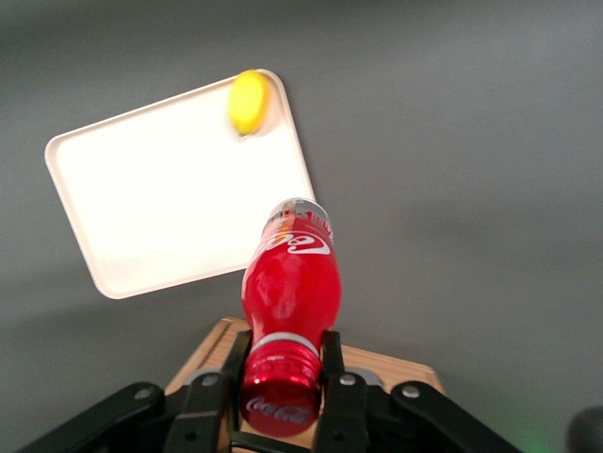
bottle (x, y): x=289, y=283
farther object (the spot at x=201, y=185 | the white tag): can't see any white tag
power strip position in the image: not in this picture
